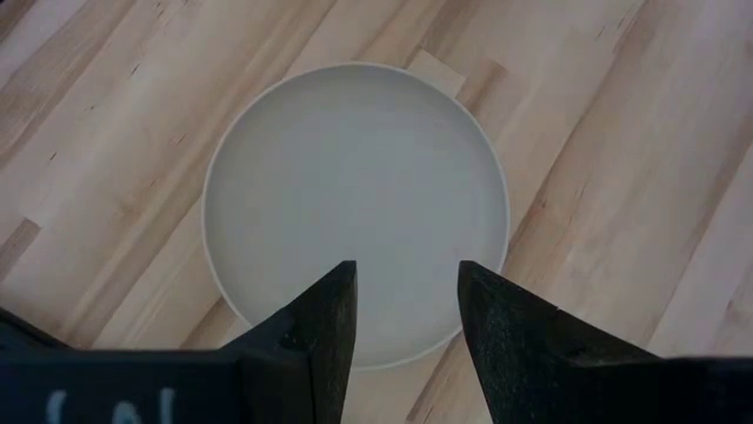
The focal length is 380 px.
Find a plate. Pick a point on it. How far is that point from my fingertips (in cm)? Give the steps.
Where the fingertips would meet: at (414, 282), depth ~ 11.0 cm
Plate: at (357, 176), depth ~ 27.7 cm
Forward = object depth - fingertip depth = 27.7 - 11.0 = 16.7 cm
Right of the fingertips ~ -2.6 cm
Down from the fingertips ~ -4.8 cm
Distance = sqrt(forward**2 + right**2 + down**2) = sqrt(16.7**2 + (-2.6)**2 + (-4.8)**2) = 17.6 cm
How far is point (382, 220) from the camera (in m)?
0.28
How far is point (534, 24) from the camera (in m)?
0.30
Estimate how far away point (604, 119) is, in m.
0.31
